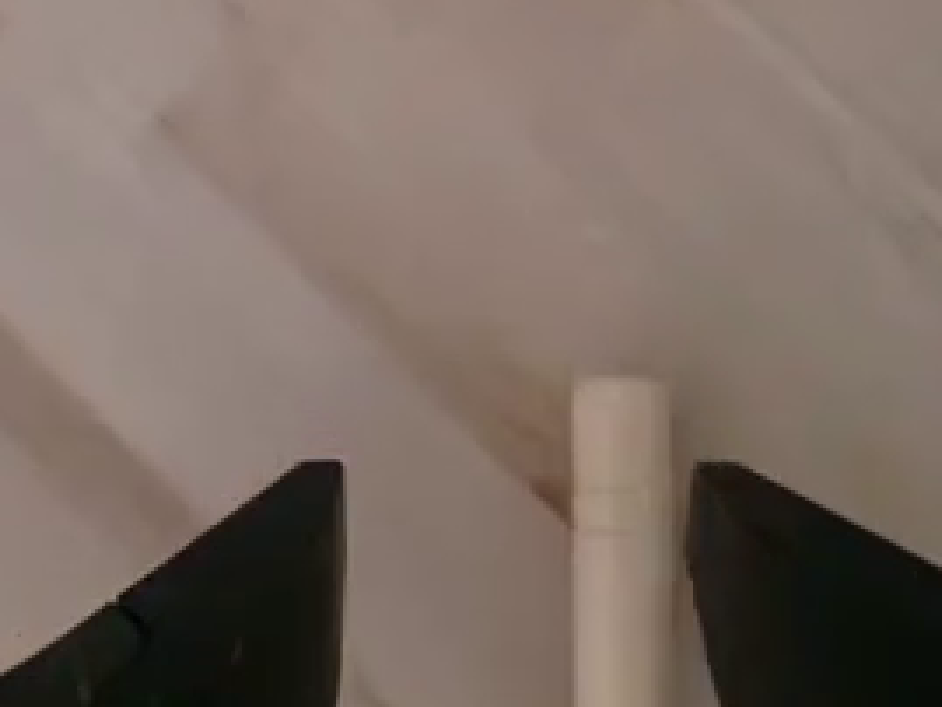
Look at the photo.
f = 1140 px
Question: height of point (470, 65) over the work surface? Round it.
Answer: Approx. 0 cm

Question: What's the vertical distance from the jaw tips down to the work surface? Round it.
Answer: Approx. 10 cm

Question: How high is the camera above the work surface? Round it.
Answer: Approx. 21 cm

